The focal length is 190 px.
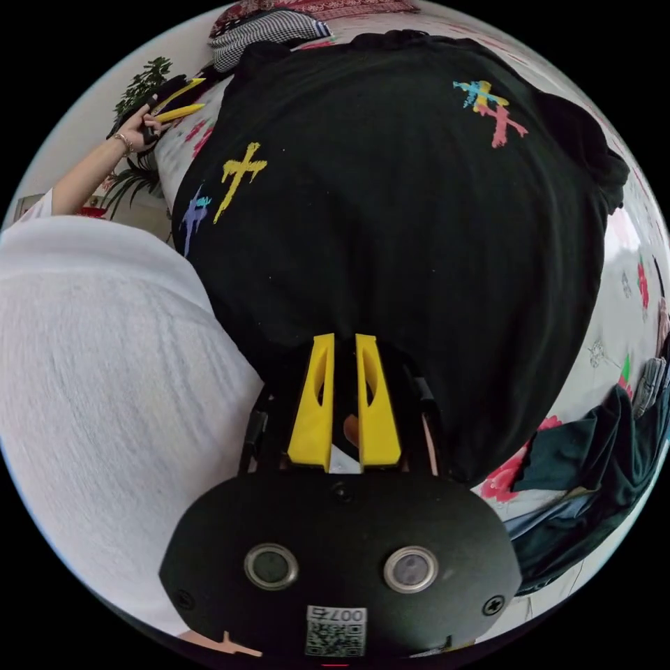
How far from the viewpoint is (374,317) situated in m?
0.163

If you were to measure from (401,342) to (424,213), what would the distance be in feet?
0.371

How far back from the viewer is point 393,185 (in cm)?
13.8

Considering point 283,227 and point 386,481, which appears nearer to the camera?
point 386,481

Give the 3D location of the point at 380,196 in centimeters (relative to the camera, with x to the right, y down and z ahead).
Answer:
(3.9, -12.7, 14.2)

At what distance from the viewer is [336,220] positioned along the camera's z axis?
0.159m

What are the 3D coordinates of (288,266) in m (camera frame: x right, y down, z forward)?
(-0.046, -0.072, 0.178)

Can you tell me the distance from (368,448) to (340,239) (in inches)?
6.42

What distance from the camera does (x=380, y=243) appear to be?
149 millimetres

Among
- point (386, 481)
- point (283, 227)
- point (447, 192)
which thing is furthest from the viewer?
point (283, 227)

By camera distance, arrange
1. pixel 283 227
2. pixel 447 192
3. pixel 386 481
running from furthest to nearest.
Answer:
pixel 283 227 → pixel 447 192 → pixel 386 481

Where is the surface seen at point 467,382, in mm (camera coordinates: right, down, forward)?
(117, 36, 148)

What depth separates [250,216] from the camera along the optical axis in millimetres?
185

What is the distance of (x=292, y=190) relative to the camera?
0.166m

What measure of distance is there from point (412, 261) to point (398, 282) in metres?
0.021

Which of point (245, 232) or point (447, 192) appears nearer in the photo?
point (447, 192)

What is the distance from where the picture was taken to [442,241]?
135 millimetres

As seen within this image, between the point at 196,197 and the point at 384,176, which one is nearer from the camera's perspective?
the point at 384,176

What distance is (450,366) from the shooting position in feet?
0.497

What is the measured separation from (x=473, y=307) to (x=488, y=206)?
0.097 meters

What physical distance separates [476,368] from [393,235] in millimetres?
134

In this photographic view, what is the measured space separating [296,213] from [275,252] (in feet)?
0.151

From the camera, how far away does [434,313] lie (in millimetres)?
147
